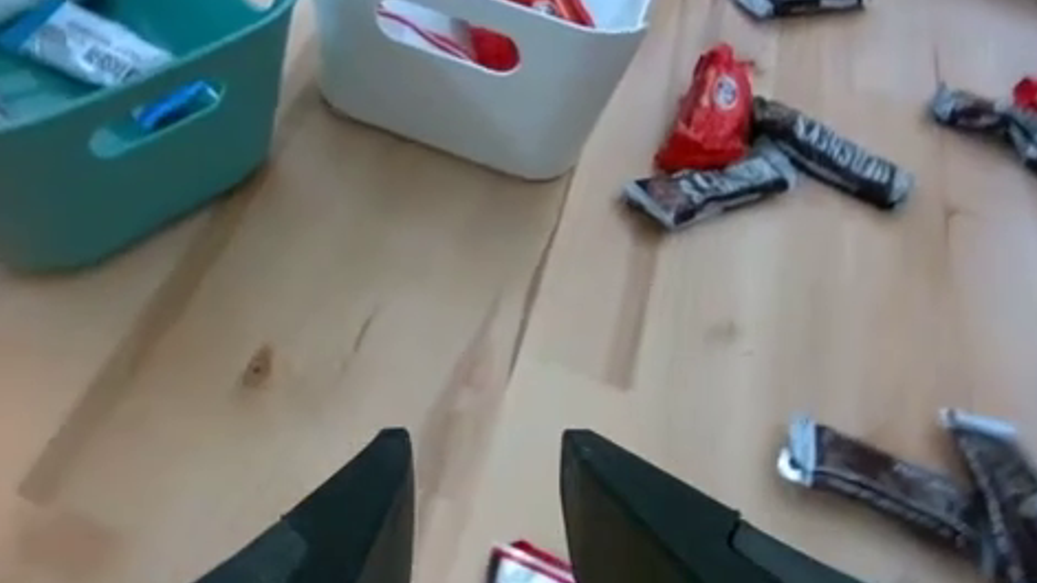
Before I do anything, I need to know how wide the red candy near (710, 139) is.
3.4 cm.
